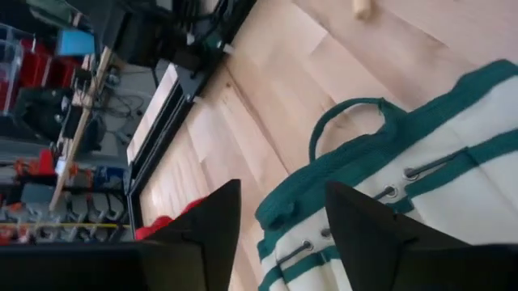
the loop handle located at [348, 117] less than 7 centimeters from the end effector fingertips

No

